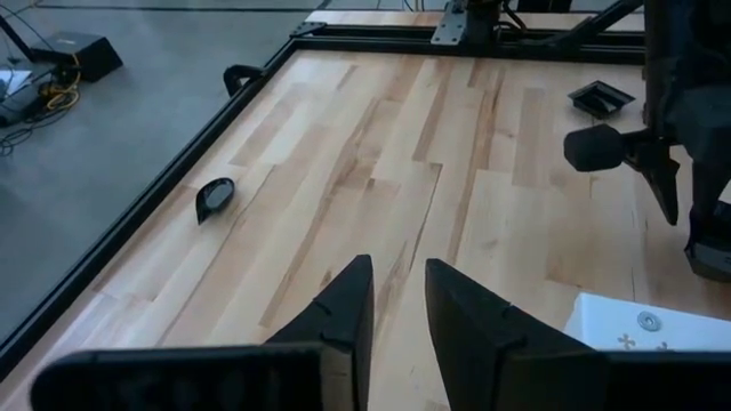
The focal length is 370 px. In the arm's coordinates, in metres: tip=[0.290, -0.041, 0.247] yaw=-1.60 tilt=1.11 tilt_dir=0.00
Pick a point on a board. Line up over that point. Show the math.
Board: pixel (390, 154)
Where the gripper would land: below the image
Gap right in the image ≈ 0.005 m
Gap up in the image ≈ 0.346 m
Image right, in the arm's axes = (cos(yaw), sin(yaw)) = (cos(-1.60), sin(-1.60)) = (-0.029, -1.000)
Image up, in the arm's axes = (-sin(yaw), cos(yaw)) = (1.000, -0.029)
Move = gap right * image right + gap up * image up = 0.005 * (-0.029, -1.000) + 0.346 * (1.000, -0.029) = (0.346, -0.015) m
New position = tip + move = (0.290, -0.041) + (0.346, -0.015) = (0.636, -0.056) m
Length of the move = sqrt(0.346^2 + (-0.015)^2) = 0.346 m
Lined up already (within 0.02 m)? 0.346 >= 0.02, so no
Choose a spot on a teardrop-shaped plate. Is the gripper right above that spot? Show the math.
Teardrop-shaped plate: pixel (214, 195)
Where the gripper would land: below the image
Gap right in the image ≈ -0.230 m
Gap up in the image ≈ 0.288 m
Image right, in the arm's axes = (cos(yaw), sin(yaw)) = (cos(-1.60), sin(-1.60)) = (-0.029, -1.000)
Image up, in the arm's axes = (-sin(yaw), cos(yaw)) = (1.000, -0.029)
Move = gap right * image right + gap up * image up = -0.230 * (-0.029, -1.000) + 0.288 * (1.000, -0.029) = (0.295, 0.222) m
New position = tip + move = (0.290, -0.041) + (0.295, 0.222) = (0.585, 0.181) m
Length of the move = sqrt(0.295^2 + 0.222^2) = 0.369 m
Lined up (within 0.02 m)? 0.369 >= 0.02, so no
